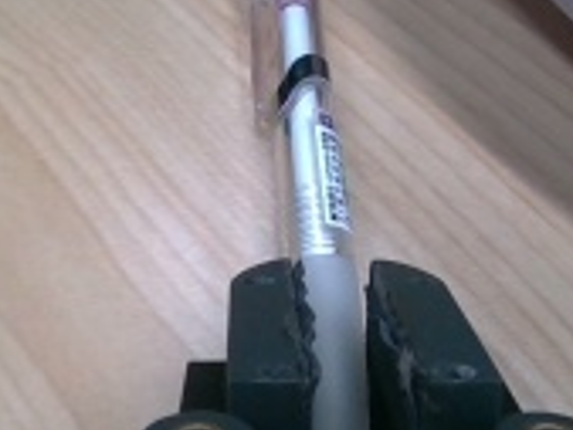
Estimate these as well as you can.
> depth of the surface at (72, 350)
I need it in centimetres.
11.3 cm
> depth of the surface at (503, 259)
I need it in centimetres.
12.5 cm
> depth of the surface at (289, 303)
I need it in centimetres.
8.6 cm
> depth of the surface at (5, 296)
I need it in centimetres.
11.8 cm
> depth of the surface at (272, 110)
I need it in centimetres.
13.0 cm
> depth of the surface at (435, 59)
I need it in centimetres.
15.3 cm
